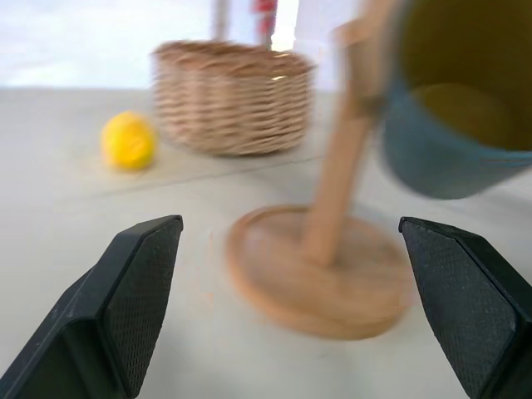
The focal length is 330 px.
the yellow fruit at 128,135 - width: 0.05 m
